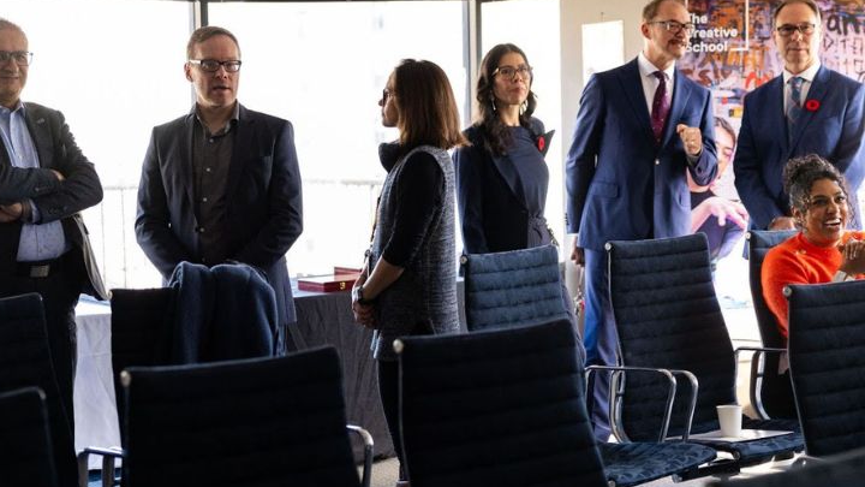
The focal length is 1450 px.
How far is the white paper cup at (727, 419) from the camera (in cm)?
442.6
